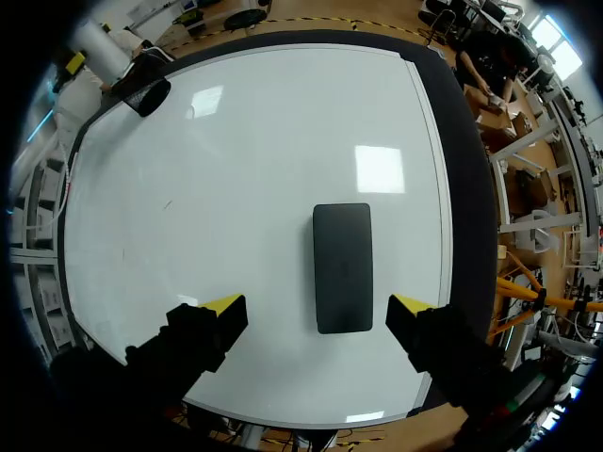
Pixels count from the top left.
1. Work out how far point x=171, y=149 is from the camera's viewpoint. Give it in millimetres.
approx. 208 millimetres
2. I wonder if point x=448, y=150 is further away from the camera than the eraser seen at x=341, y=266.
yes
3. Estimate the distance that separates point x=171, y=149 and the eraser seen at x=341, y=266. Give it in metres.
approx. 0.264 metres
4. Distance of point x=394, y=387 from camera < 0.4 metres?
yes
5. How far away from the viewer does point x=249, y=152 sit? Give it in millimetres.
approx. 204 millimetres
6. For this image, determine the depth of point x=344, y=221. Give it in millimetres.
approx. 157 millimetres
